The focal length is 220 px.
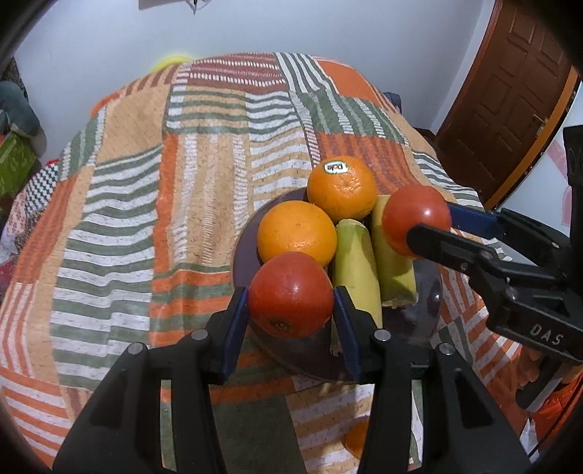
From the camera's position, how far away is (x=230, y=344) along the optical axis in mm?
76

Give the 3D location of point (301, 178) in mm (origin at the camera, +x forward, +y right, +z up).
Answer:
(246, 10, 63)

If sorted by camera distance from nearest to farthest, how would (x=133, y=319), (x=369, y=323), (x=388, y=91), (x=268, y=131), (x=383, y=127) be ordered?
1. (x=369, y=323)
2. (x=133, y=319)
3. (x=268, y=131)
4. (x=383, y=127)
5. (x=388, y=91)

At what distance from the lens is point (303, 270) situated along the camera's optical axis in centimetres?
10.7

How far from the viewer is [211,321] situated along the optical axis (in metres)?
0.089

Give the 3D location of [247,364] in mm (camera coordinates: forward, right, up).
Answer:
(140, -33, -93)

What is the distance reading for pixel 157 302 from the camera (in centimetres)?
15.9

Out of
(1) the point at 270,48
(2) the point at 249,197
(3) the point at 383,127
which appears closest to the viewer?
(2) the point at 249,197

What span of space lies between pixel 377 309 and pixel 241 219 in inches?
6.01

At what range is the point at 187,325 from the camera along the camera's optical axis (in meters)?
0.148

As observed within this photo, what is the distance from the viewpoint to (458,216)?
5.15 inches

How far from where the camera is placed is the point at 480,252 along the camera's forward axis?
0.079 m

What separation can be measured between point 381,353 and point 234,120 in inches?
12.59

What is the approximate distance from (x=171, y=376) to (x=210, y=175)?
8.58 inches

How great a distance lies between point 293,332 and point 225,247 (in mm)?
120

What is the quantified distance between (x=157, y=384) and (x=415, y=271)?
0.723 feet

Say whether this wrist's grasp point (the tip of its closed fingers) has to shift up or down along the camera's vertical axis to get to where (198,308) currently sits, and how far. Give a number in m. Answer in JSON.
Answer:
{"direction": "down", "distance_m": 0.023}

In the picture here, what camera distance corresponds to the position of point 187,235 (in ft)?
0.595

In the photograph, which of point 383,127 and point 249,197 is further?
point 383,127

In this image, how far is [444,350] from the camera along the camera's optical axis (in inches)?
2.39

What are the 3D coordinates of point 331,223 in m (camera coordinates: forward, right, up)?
(0.179, 0.031, 0.009)

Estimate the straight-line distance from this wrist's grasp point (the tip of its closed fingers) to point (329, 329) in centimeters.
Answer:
5.3

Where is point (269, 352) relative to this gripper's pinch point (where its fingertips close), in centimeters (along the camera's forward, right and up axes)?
(0.8, -1.6, -4.6)

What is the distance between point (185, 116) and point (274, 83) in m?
0.182

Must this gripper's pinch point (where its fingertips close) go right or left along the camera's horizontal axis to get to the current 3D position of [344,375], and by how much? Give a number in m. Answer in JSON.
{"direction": "right", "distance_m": 0.037}

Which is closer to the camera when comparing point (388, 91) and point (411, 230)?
point (411, 230)

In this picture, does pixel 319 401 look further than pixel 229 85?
No
